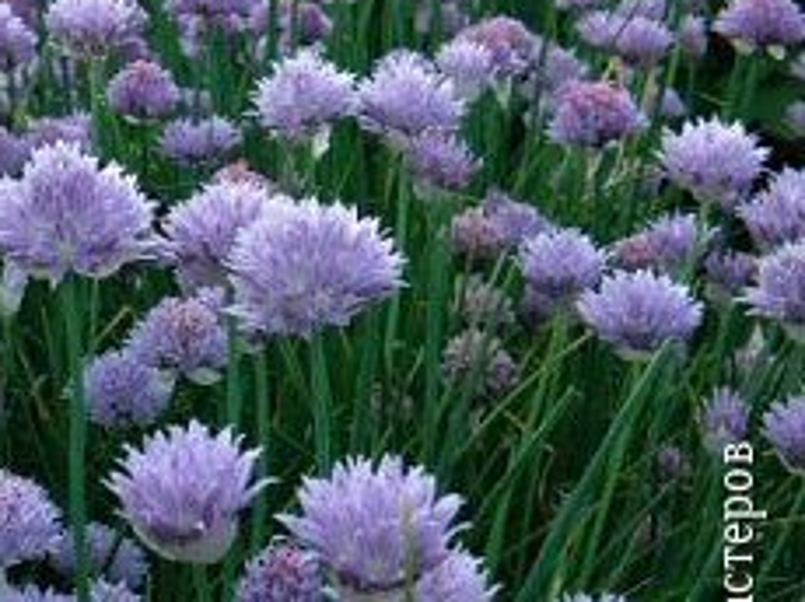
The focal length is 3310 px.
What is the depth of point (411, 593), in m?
0.718
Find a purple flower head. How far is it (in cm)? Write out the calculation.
Location: (309, 267)
Edge pixels: (232, 281), (397, 253)
Size in the image = √((397 − 232)² + (281 − 253)²) = 167 px
Real size ≈ 3.9 cm
Distance from the camera = focal length × real size ÷ size in the image = 3310 × 3.9 ÷ 167 = 77.3 cm
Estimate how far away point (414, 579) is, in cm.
72.5
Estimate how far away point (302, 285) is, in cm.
76.8
